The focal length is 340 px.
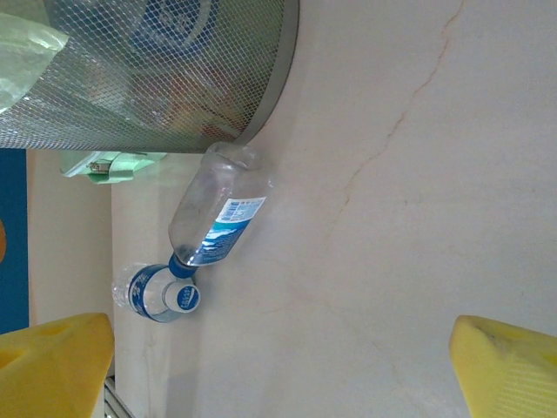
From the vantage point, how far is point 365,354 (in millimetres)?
230

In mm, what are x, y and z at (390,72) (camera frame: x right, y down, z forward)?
(72, -86, 214)

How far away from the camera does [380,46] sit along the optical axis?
8.64 inches

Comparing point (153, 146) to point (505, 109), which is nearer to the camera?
point (505, 109)

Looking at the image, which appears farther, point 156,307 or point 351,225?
point 156,307

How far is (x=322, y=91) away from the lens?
25.6 cm

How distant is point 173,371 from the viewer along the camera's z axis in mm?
452

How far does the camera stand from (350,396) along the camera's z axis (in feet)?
0.784

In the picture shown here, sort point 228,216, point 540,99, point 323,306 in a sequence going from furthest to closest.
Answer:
point 228,216 → point 323,306 → point 540,99

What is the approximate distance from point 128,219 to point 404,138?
504 millimetres

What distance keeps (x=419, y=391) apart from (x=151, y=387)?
1.452ft

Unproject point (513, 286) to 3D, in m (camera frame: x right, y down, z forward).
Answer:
(0.116, 0.038, 0.166)

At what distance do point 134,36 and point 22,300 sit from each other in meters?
0.607

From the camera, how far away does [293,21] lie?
0.876ft

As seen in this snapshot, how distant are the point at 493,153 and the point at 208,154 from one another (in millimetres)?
195

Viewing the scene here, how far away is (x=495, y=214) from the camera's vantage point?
0.563 feet

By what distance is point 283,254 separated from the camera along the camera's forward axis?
29.0 cm

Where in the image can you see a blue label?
(224,235)
